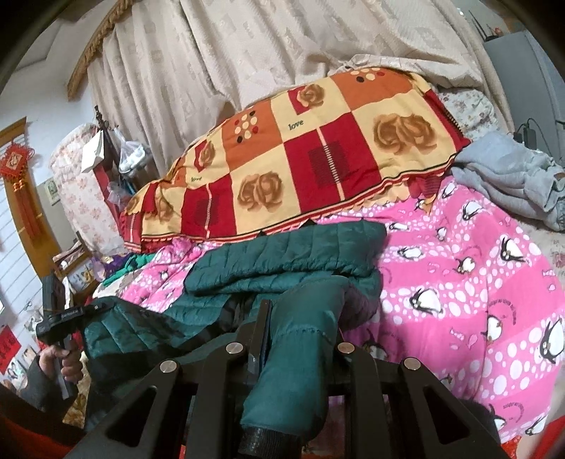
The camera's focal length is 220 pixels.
In terms of distance to the camera, between the surface at column 261, row 112 and the surface at column 287, row 351 the larger belongs to the surface at column 261, row 112.
The distance separating the surface at column 287, row 351 and the checked blanket at column 300, row 162 is roughly 691mm.
A string stretched from the surface at column 178, row 264 to the surface at column 185, row 177 would measure 435mm.
